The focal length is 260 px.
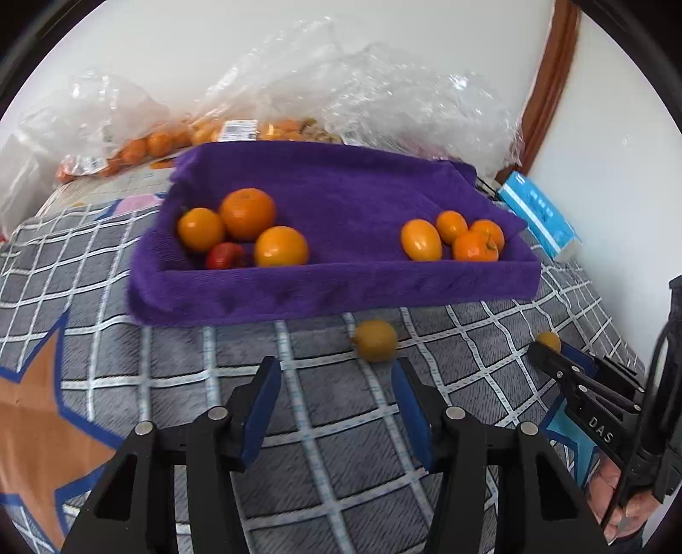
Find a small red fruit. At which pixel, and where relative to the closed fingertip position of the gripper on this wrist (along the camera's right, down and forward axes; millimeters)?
(224, 256), offset (-66, -59, 15)

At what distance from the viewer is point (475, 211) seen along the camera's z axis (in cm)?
27.6

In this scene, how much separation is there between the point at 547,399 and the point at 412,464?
0.437 ft

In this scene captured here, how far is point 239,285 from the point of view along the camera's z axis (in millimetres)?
124

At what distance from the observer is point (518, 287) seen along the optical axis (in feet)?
0.664

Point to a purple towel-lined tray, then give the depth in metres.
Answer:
[341,290], 0.146 metres

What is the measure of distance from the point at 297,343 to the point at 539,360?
17.8 centimetres

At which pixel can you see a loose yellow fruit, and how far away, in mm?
(375,341), 136 mm

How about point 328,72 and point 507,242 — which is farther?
point 328,72

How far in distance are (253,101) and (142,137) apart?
0.542ft

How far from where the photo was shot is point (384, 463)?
107 millimetres

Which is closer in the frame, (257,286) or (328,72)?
(257,286)

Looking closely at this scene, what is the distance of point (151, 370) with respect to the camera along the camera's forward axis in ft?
0.365

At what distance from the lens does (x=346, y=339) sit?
6.01 inches

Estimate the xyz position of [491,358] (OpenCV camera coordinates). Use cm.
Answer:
(11.3, 4.5, 16.4)

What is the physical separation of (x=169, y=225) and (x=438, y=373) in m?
0.189

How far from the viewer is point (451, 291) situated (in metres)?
0.180

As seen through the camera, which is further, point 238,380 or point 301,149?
point 301,149

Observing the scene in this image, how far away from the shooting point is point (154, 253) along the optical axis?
110 mm

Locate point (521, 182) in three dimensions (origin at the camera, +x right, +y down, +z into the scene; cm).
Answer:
(30.0, -18.4, 31.7)
